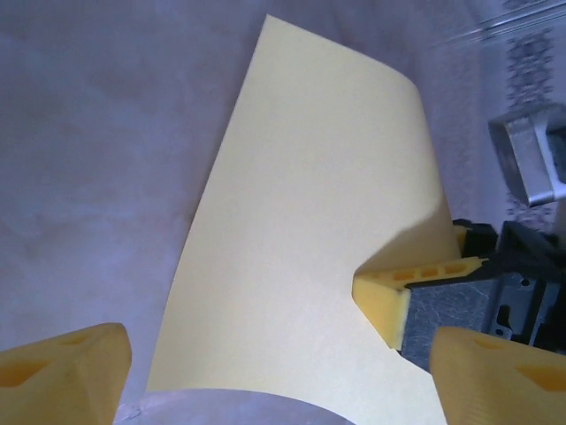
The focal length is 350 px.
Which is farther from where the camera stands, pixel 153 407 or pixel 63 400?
pixel 153 407

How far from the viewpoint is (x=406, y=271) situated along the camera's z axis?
17.2 cm

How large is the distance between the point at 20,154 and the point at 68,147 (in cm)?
1.8

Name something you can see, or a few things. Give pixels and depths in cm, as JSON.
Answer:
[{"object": "sheet", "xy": [309, 221], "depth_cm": 18.9}]

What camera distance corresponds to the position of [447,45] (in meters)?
0.533

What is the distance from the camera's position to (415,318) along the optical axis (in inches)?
6.12

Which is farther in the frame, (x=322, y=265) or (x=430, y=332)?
(x=322, y=265)

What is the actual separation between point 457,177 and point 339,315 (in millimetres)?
482

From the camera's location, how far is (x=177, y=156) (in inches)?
7.45

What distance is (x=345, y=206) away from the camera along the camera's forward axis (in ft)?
0.614

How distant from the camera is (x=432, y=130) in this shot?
0.483 m

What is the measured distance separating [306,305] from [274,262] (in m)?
0.028

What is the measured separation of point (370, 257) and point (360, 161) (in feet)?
0.169

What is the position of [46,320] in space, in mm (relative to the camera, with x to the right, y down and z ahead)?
(-96, 44, 143)

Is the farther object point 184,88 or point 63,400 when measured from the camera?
point 184,88

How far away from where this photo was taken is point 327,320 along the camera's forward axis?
184mm

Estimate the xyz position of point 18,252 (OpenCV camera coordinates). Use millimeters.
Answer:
(-103, 15, 136)

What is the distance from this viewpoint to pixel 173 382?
0.610 feet
